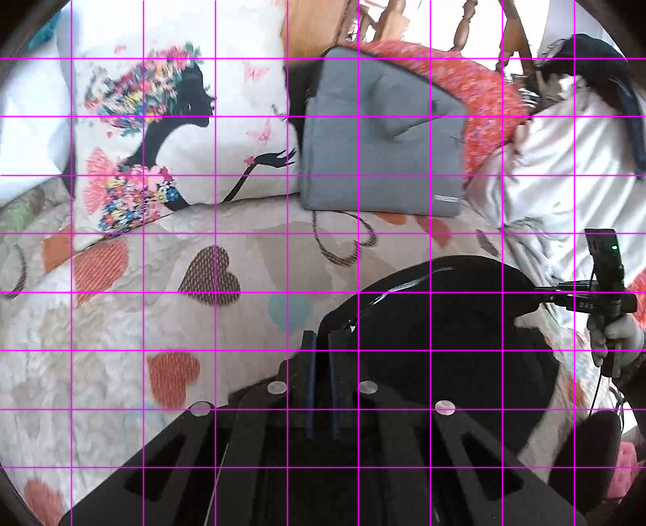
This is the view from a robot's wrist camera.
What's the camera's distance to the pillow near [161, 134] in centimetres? 22cm
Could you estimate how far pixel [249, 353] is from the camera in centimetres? 23cm
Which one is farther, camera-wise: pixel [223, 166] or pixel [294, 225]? pixel [294, 225]
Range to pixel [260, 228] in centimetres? 33cm
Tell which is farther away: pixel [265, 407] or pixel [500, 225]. pixel [500, 225]
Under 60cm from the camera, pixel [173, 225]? yep
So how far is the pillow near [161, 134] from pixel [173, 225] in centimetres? 12cm
